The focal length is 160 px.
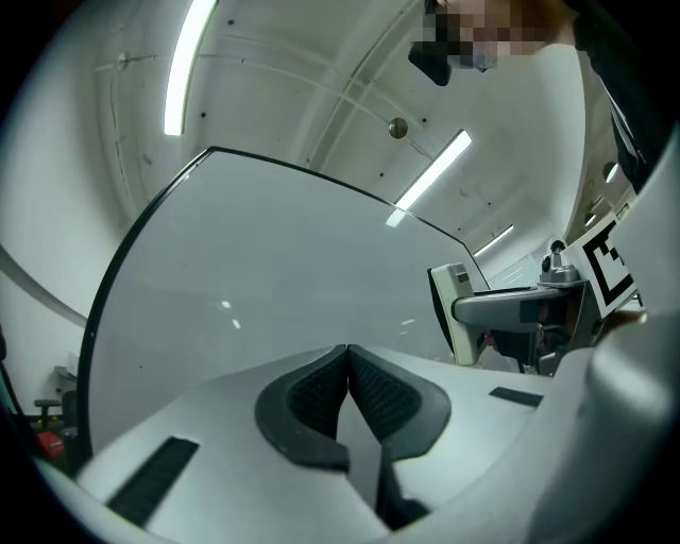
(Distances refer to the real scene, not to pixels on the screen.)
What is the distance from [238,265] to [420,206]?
3634 millimetres

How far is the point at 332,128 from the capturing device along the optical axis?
152.4 cm

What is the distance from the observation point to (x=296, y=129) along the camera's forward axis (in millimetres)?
1563

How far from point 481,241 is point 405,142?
427.6 centimetres

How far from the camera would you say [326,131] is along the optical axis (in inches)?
60.77

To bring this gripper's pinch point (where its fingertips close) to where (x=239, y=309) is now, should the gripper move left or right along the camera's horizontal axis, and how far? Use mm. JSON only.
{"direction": "left", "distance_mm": 131}

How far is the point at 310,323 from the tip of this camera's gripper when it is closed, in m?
0.109

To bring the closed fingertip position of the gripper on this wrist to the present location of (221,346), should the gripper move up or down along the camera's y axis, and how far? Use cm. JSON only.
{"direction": "down", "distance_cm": 3.2}

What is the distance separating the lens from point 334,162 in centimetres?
209.9

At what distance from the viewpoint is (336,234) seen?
33.1cm

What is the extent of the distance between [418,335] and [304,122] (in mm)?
2248

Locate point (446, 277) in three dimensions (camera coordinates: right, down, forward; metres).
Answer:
(0.115, 0.010, 0.157)

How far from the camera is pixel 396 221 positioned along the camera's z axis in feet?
1.700

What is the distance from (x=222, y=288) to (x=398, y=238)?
17.43 inches

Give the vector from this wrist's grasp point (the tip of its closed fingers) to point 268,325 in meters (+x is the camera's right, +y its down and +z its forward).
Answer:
(-0.096, 0.016, 0.069)

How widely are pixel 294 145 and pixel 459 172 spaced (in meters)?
2.972

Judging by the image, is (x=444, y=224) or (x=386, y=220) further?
(x=444, y=224)

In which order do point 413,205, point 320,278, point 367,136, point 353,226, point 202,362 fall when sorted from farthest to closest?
point 413,205 > point 367,136 > point 353,226 > point 320,278 > point 202,362

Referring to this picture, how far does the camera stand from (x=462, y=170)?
92.98 inches

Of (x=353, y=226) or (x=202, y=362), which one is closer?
(x=202, y=362)

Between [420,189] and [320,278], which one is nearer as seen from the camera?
[320,278]

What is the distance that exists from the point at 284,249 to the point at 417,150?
9.410ft

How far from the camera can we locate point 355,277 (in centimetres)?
28.8

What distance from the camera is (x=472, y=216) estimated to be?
11.242ft

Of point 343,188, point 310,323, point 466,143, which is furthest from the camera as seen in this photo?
point 466,143

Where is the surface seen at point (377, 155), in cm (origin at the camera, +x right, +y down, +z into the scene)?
(55.0, -171.4, 209.6)

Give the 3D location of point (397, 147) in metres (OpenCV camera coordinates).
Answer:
(0.851, -1.835, 1.996)
